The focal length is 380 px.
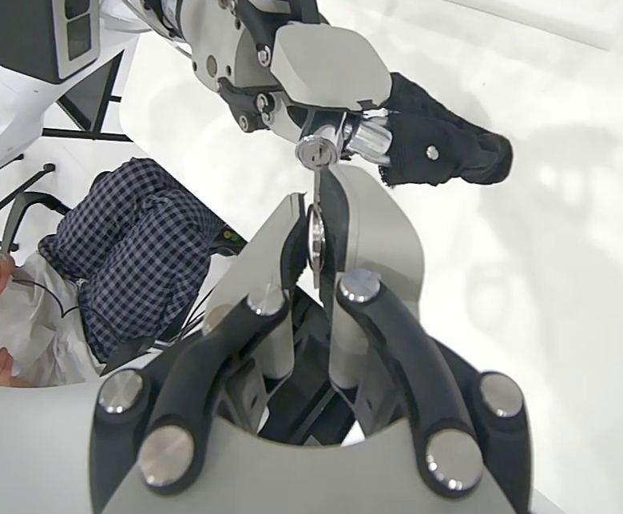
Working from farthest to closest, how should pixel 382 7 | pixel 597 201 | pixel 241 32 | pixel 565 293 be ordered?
pixel 382 7, pixel 565 293, pixel 597 201, pixel 241 32

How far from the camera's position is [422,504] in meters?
0.060

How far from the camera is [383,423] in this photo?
82 millimetres

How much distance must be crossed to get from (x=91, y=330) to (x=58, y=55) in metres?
0.897

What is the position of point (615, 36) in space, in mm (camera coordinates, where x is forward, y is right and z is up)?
(283, 262, 187)

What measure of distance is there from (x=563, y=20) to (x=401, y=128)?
25.5cm

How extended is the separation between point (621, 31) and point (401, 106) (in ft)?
0.964

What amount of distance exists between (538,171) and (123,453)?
1.342ft

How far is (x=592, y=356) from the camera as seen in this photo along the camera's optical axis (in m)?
0.374

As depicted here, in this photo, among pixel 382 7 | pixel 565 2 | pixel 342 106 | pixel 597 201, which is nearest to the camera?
pixel 342 106

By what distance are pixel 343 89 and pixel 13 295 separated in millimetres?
975

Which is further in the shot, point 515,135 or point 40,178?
point 40,178

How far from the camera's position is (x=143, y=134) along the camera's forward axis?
686mm

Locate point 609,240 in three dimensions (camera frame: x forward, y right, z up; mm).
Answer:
(344, 280, 13)

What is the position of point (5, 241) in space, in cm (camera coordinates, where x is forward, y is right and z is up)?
(103.6, -83.3, 4.0)

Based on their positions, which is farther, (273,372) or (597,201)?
(597,201)

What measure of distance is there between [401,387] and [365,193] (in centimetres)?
5.5

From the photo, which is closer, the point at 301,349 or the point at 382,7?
the point at 382,7

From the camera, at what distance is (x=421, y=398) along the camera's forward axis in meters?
0.069

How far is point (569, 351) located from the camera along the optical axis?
383 millimetres

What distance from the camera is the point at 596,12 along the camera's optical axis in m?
0.280

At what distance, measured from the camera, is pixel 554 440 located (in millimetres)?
408

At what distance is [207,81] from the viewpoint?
0.215 m
